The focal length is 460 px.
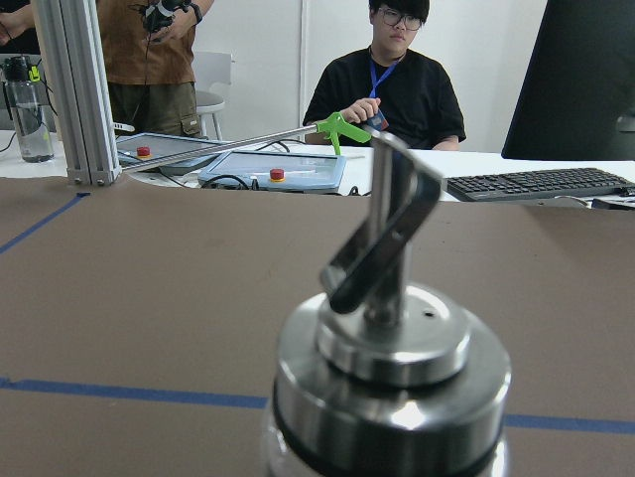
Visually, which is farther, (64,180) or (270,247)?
(64,180)

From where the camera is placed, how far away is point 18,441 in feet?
0.881

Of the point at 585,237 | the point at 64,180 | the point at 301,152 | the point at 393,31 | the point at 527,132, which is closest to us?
the point at 585,237

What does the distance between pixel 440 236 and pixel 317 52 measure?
6.644ft

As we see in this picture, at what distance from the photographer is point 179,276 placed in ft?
1.462

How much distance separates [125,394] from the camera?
0.306m

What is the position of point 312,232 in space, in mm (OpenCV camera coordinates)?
(-8, -6, 550)

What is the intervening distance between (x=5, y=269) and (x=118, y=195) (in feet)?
0.675

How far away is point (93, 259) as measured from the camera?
18.42 inches

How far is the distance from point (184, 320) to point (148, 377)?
2.64 inches

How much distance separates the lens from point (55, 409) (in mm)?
292

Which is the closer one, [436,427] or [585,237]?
[436,427]

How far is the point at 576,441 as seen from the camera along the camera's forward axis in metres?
0.283

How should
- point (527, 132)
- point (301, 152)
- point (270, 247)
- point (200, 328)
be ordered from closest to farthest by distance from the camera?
point (200, 328) → point (270, 247) → point (527, 132) → point (301, 152)

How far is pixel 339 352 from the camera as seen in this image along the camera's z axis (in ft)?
0.307

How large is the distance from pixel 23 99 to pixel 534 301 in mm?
1131

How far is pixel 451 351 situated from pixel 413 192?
0.033 m

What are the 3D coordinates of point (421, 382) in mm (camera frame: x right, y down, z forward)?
(20, 28, 89)

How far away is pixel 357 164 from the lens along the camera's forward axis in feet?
3.790

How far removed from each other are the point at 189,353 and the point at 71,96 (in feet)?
1.409

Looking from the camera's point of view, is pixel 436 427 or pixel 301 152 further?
pixel 301 152

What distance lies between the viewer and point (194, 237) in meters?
0.527

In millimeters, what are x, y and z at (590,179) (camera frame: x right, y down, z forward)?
(623, -132, 1048)
